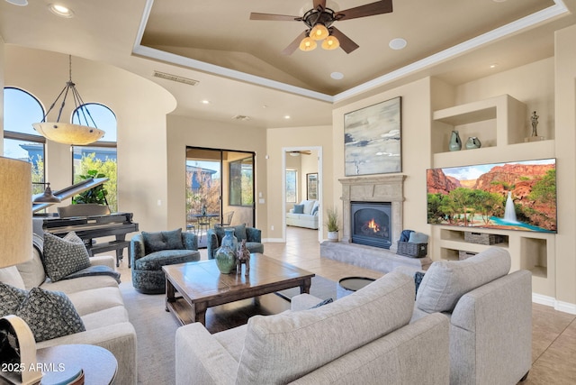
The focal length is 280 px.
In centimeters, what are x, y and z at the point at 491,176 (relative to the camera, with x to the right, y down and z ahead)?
(270, -21, 373)

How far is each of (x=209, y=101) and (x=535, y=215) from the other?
529cm

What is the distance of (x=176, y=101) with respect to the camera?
17.5 ft

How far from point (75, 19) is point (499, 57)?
5060mm

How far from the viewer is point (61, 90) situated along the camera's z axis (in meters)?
6.00

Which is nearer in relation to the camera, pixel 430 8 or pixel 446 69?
pixel 430 8

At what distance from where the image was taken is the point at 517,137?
392 cm

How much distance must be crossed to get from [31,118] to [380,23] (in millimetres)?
6818

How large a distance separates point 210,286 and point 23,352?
170 centimetres

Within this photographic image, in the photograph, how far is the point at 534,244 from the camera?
382 centimetres

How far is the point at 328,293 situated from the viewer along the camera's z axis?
12.0ft

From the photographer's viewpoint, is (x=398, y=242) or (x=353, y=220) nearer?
(x=398, y=242)

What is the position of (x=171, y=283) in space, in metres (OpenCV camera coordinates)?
(-1.22, 0.95, 2.95)

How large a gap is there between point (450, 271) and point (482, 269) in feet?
1.07

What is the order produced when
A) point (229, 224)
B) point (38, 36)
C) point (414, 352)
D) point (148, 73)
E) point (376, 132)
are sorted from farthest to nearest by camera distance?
point (229, 224), point (376, 132), point (148, 73), point (38, 36), point (414, 352)

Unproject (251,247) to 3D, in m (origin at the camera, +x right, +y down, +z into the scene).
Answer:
(-0.58, 0.87, 4.45)

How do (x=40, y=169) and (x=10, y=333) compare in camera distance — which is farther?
(x=40, y=169)

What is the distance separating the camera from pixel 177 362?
1.45 m

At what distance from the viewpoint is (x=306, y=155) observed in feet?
38.7

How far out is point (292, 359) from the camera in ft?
2.88

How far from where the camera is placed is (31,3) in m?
2.54

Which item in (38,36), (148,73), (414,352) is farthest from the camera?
(148,73)

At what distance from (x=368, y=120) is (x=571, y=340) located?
3.95 metres
